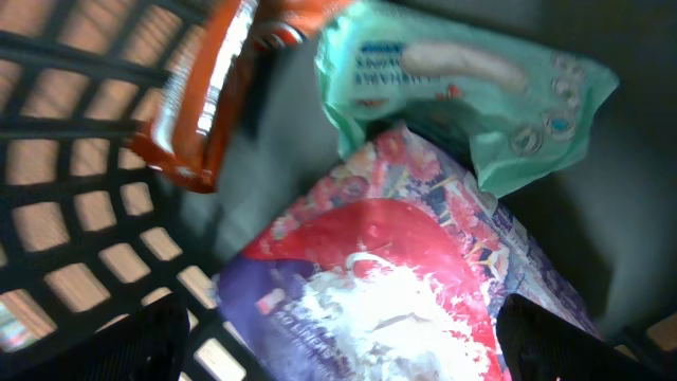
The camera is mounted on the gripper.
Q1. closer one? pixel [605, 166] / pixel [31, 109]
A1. Pixel [31, 109]

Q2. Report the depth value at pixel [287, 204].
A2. Roughly 195 mm

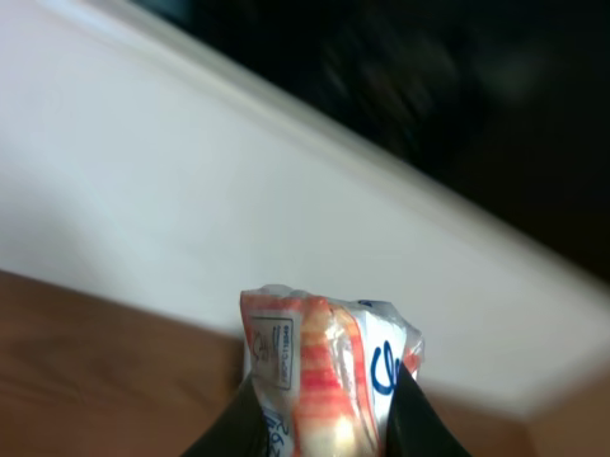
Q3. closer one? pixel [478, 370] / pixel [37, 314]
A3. Pixel [37, 314]

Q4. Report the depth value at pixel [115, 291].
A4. Roughly 599 mm

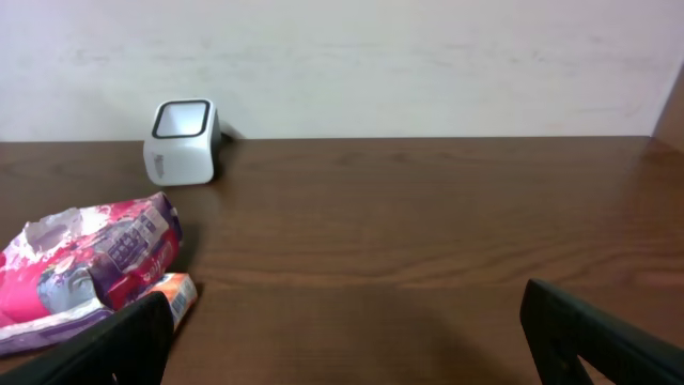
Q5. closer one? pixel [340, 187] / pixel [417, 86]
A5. Pixel [340, 187]

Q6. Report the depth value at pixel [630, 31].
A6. Roughly 534 mm

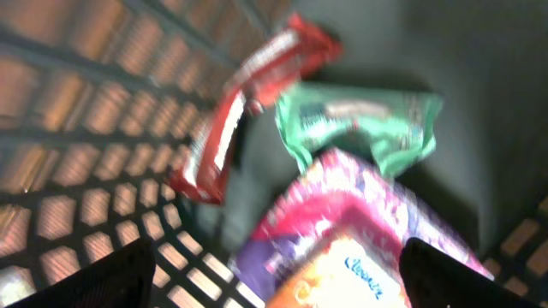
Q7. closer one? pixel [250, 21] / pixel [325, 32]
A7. Pixel [250, 21]

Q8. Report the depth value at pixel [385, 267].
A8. Roughly 169 mm

